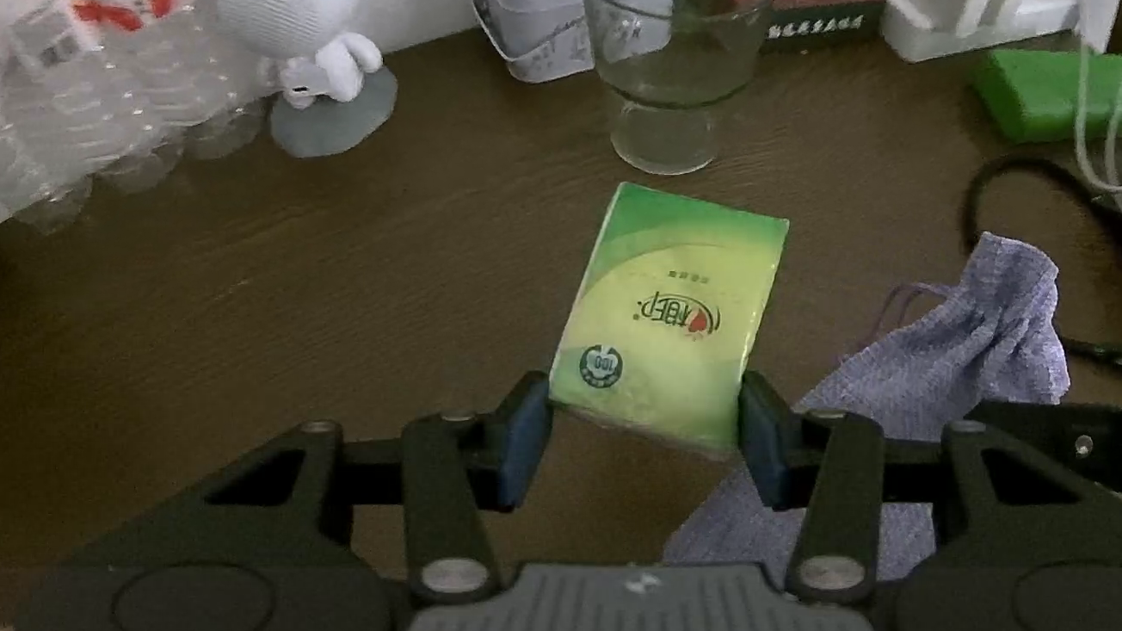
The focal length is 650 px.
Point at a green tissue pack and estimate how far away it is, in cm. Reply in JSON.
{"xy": [670, 319], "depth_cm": 15.6}
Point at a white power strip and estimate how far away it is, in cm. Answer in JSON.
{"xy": [926, 34], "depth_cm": 37.6}
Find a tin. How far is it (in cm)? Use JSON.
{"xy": [535, 22], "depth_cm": 33.4}
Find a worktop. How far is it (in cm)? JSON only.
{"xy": [221, 289], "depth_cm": 27.8}
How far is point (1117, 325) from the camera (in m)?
0.283
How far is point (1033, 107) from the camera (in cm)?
33.7
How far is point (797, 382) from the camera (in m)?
0.266
